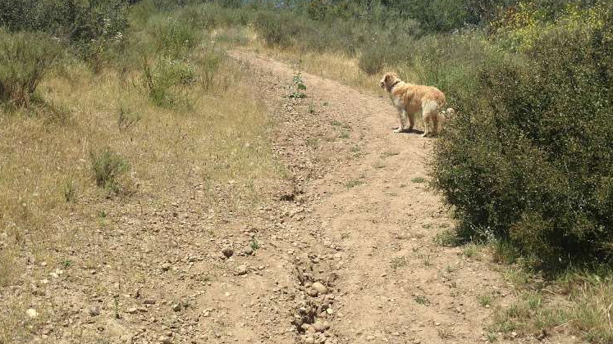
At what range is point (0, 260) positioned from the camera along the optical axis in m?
4.61

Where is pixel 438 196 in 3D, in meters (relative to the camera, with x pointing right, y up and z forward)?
(1.69, -0.31, 6.98)

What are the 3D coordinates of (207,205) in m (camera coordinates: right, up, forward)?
(-1.25, -0.42, 6.78)

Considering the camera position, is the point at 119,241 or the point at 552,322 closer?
the point at 552,322

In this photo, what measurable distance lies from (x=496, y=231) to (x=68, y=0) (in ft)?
31.2

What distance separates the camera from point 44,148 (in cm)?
671

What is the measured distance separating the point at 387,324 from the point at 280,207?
112 inches

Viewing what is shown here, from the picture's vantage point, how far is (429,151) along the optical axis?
8.63 meters

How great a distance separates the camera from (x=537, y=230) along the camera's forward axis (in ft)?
15.5

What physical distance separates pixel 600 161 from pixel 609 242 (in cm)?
71

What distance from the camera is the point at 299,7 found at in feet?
78.8

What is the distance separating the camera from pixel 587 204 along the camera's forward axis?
15.0 feet

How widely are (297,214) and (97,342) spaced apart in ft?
11.2

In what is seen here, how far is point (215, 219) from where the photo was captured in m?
6.52

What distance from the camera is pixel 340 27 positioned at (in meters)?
19.6

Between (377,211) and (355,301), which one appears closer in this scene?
(355,301)

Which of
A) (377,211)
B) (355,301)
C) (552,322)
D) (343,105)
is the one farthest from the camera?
(343,105)

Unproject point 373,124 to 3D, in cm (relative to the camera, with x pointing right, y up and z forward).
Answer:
(136, 98, 1092)

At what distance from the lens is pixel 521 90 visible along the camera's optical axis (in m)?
5.77

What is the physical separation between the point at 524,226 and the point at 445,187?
1.28 meters

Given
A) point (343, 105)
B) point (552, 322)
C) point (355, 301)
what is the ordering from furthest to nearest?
point (343, 105) > point (355, 301) > point (552, 322)

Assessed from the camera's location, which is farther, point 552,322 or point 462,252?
point 462,252

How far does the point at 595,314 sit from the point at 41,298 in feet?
14.1
